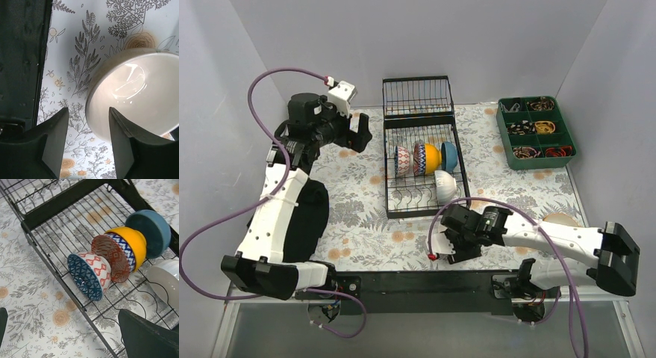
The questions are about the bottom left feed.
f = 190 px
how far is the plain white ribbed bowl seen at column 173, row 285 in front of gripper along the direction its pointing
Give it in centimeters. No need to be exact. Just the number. 17
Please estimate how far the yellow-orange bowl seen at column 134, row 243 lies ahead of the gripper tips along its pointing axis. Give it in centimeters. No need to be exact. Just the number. 23
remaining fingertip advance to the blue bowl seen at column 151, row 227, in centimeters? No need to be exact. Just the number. 27
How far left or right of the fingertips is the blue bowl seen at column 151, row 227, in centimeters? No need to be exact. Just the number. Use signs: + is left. -18
